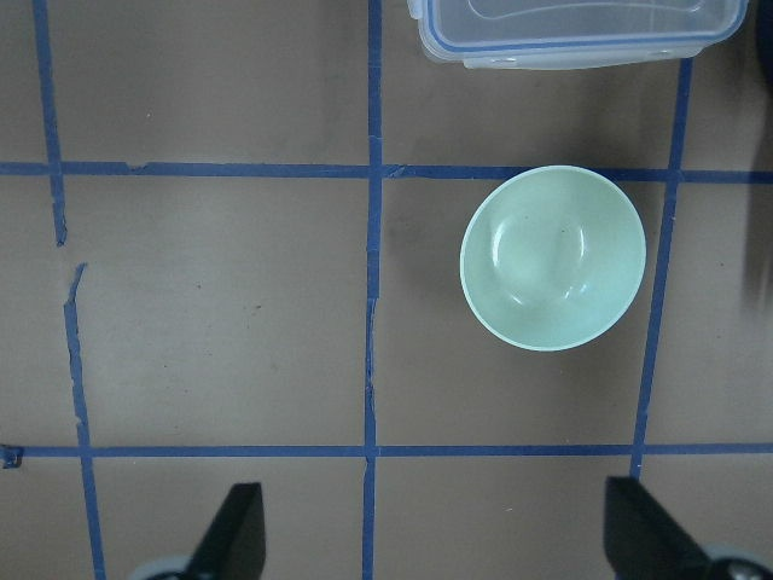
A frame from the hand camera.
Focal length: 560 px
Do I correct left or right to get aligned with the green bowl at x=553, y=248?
right
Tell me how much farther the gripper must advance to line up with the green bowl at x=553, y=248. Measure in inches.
~11.8 in
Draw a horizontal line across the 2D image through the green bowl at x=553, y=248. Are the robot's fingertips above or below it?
below
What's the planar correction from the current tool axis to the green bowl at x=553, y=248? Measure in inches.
right by 4.7 in / up by 2.3 in
